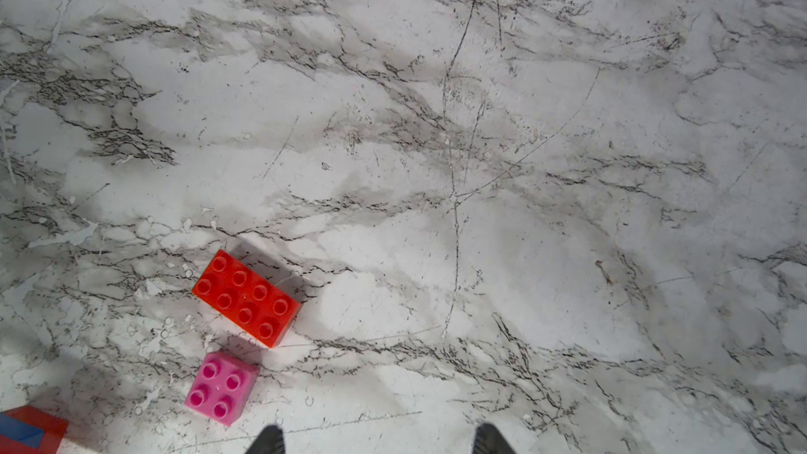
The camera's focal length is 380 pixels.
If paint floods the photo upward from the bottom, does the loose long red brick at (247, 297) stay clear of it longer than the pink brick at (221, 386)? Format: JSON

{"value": "yes"}

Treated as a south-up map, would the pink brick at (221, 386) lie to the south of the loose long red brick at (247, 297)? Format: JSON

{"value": "no"}

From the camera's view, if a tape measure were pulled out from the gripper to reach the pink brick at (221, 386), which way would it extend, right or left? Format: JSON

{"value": "left"}

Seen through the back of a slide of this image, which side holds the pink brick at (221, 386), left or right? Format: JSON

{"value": "right"}

